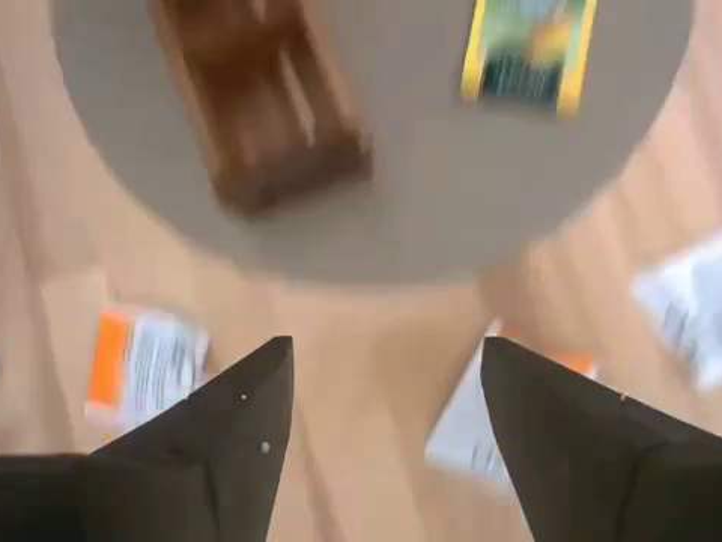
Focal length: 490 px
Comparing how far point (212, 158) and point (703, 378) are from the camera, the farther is point (703, 378).
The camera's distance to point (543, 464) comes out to 81 millimeters.
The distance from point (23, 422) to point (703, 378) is 383 millimeters.
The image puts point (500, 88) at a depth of 275 millimeters.
